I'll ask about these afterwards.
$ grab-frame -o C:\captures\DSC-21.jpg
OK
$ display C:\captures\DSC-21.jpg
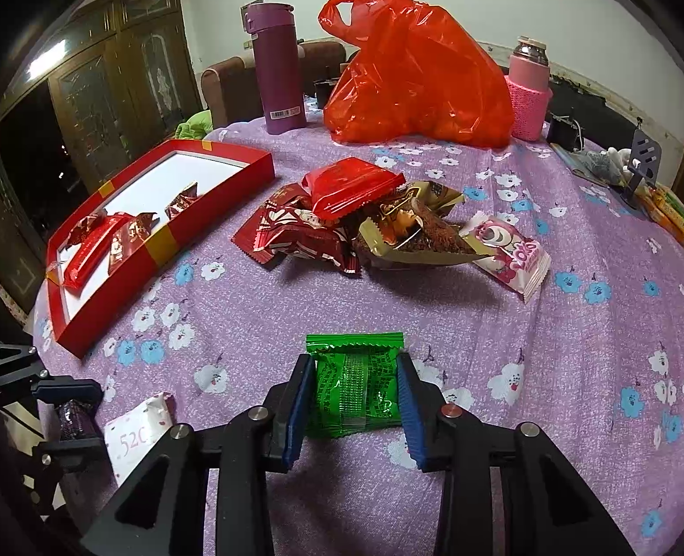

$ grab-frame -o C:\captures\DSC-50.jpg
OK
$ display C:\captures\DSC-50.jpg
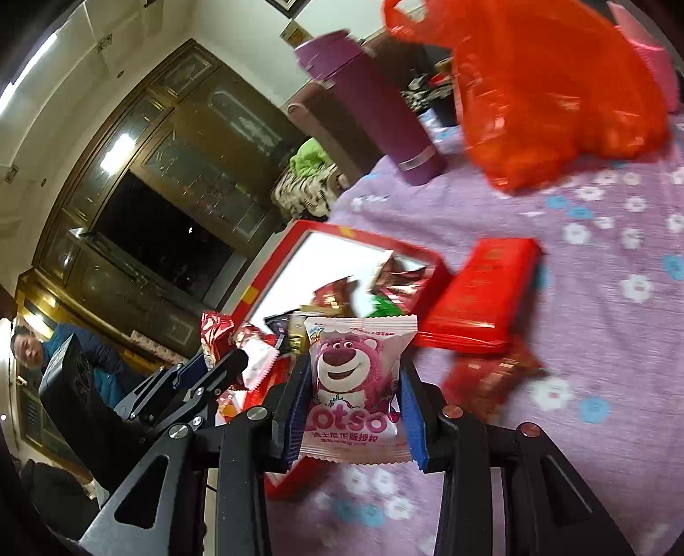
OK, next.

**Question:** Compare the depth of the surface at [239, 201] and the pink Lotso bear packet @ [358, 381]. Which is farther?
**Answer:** the surface at [239, 201]

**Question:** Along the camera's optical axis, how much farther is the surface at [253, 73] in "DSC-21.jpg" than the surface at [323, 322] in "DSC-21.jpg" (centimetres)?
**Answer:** 87.0 cm

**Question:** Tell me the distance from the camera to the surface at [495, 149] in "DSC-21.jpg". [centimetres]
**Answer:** 27.2 cm

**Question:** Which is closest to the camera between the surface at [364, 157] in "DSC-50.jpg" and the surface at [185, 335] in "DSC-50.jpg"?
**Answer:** the surface at [364, 157] in "DSC-50.jpg"

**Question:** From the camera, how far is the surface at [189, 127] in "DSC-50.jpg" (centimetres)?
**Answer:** 229.3 cm

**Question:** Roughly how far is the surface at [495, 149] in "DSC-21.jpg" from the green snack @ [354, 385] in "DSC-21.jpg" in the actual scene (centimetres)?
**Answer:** 32.6 cm

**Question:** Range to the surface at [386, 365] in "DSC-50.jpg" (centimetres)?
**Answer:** 10.3 cm

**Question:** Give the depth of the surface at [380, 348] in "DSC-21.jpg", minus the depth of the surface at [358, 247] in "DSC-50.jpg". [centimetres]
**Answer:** -19.2 cm

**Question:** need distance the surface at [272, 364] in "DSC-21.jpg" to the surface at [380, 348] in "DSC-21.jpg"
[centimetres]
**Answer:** 5.6 cm

